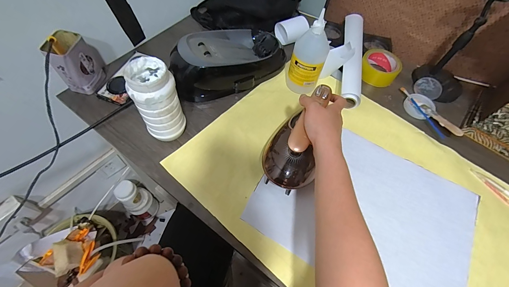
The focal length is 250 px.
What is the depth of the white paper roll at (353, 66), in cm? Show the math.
Endpoints: (355, 13), (350, 108)
Actual span ≈ 25.9 cm
Span in the image = sqrt((355 - 350)^2 + (108 - 13)^2) = 95 px
Depth = focal length * actual span / span in the image = 250 * 25.9 / 95 = 68.2 cm
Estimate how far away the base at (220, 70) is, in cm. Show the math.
Endpoints: (172, 73), (282, 46)
Actual span ≈ 27.9 cm
Span in the image = sqrt((282 - 172)^2 + (73 - 46)^2) = 113 px
Depth = focal length * actual span / span in the image = 250 * 27.9 / 113 = 61.7 cm
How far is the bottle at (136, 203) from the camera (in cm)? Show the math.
Endpoints: (119, 182), (153, 217)
Actual span ≈ 20.8 cm
Span in the image = sqrt((153 - 119)^2 + (217 - 182)^2) = 49 px
Depth = focal length * actual span / span in the image = 250 * 20.8 / 49 = 106.1 cm
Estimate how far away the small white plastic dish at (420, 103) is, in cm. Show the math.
Endpoints: (403, 106), (435, 106)
Actual span ≈ 8.1 cm
Span in the image = 435 - 403 = 32 px
Depth = focal length * actual span / span in the image = 250 * 8.1 / 32 = 63.3 cm
